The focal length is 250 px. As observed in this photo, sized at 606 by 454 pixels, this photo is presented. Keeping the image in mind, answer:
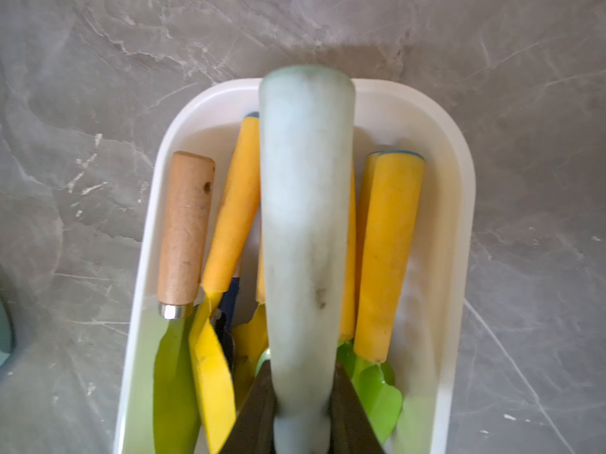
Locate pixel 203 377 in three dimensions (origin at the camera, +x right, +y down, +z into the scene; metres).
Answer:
(-0.055, 0.078, 0.140)

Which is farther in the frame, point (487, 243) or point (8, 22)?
point (8, 22)

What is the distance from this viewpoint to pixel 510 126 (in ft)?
0.562

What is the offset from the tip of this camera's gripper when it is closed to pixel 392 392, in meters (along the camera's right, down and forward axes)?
(0.050, 0.033, 0.045)

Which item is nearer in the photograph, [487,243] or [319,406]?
[319,406]

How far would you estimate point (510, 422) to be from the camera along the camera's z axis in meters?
0.161

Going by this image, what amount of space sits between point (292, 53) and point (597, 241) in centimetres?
23.6

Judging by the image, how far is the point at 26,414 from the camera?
238 mm

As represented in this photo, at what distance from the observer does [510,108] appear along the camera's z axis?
0.172 m

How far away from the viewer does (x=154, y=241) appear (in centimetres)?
14.7

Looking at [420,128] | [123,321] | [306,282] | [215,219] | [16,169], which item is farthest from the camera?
[16,169]

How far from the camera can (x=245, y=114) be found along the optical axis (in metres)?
0.151

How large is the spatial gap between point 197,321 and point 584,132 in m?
0.261

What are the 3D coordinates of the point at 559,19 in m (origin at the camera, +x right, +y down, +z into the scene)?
(0.166, -0.125, 0.170)

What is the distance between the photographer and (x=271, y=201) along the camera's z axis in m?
0.062

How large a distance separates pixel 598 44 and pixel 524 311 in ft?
0.536

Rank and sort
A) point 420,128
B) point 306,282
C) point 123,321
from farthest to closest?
point 123,321 > point 420,128 > point 306,282

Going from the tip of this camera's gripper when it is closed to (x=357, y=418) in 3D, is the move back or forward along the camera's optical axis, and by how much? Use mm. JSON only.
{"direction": "back", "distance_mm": 27}

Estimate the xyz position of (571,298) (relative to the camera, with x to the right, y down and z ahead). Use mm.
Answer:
(163, 41, 159)

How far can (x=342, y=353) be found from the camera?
0.453 ft

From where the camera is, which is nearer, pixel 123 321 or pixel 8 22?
pixel 123 321

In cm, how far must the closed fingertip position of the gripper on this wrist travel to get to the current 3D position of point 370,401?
6.8

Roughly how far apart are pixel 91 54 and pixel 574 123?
1.304ft

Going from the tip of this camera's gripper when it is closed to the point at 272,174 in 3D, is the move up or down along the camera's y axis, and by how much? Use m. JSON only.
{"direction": "up", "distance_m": 0.063}

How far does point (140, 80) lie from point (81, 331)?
0.223 m

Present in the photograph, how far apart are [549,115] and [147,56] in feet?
1.043

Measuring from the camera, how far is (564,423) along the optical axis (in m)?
0.156
